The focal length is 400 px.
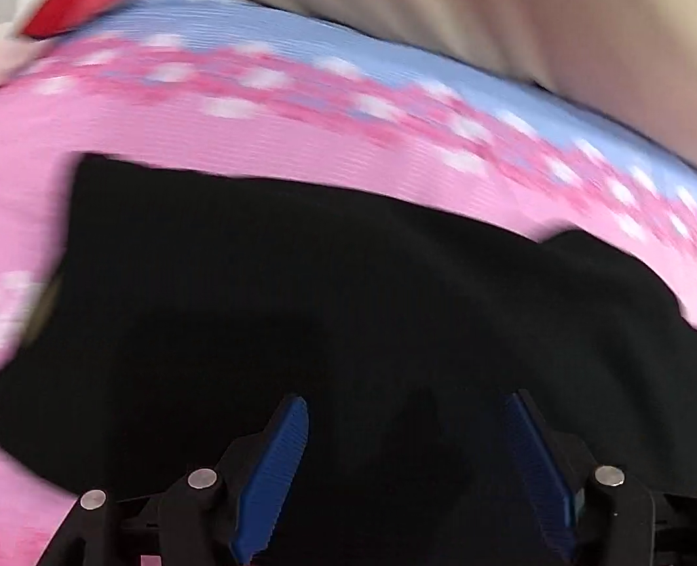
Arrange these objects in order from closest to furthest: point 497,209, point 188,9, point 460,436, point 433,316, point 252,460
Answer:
point 252,460
point 460,436
point 433,316
point 497,209
point 188,9

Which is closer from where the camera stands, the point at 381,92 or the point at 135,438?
the point at 135,438

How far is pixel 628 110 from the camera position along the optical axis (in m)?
0.366

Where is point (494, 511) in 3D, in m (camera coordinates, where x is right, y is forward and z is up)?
(0.065, 0.157, -0.107)

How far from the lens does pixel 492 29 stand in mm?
349

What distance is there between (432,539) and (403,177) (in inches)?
9.16

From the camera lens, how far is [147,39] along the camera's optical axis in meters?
0.331

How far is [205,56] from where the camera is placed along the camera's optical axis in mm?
327

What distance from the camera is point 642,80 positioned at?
0.306m

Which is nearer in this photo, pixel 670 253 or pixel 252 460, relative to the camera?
pixel 252 460

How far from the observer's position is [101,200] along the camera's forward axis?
0.180 m

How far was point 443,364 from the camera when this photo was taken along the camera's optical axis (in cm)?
18.6

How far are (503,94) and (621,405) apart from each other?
353mm

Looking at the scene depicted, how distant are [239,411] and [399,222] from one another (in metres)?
0.128

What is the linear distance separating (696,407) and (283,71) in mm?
453

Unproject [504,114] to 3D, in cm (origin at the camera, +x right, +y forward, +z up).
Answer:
(15.9, 37.6, 18.0)

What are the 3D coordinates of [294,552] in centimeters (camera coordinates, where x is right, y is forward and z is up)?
(-2.6, 13.7, -10.9)

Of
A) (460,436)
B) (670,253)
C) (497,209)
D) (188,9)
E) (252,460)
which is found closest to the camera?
(252,460)

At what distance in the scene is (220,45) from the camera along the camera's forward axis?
0.341m

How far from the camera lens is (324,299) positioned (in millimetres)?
187

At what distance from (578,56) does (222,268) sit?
0.403 metres

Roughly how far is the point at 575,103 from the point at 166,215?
0.478 meters
